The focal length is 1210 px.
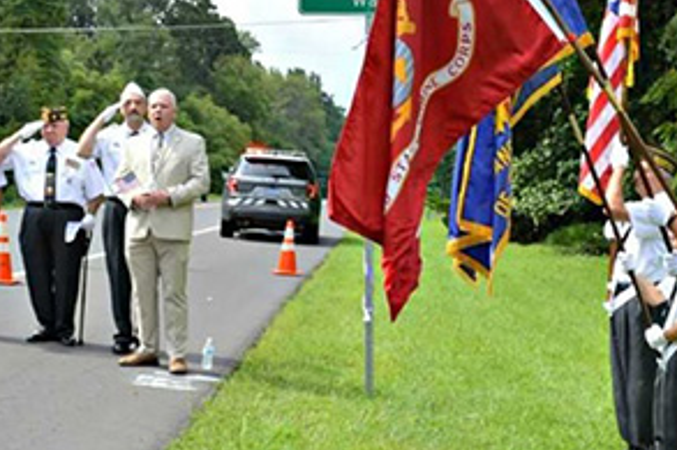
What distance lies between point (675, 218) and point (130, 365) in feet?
21.7

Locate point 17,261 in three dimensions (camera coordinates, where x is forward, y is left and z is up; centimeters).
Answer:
(1897, 487, -58)

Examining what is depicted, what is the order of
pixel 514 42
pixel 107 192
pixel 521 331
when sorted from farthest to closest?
pixel 521 331 → pixel 107 192 → pixel 514 42

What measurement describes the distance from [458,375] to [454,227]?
4000 mm

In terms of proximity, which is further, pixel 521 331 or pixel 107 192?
pixel 521 331

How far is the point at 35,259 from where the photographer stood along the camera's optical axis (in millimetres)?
11263

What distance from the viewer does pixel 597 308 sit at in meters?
17.0

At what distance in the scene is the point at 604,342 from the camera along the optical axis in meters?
13.3

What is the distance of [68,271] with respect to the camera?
450 inches

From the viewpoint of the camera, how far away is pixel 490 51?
5.26 metres

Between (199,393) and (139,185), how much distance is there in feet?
6.24

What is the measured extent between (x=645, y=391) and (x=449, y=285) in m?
11.8

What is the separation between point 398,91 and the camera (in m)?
5.37

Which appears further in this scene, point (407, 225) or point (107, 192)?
point (107, 192)

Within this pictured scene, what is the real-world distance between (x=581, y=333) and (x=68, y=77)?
64516 mm

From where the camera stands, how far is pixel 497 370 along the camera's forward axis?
10810mm

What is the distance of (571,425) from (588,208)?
23.8 m

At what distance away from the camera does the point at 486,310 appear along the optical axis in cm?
1580

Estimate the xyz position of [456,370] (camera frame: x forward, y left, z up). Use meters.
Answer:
(10.65, -1.04, -1.29)

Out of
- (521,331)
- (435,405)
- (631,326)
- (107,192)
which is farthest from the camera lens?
(521,331)

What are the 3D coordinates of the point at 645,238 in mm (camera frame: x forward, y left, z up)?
(4350, -1120, -50)

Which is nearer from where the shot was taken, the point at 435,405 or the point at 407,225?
the point at 407,225

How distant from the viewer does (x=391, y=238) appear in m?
5.44
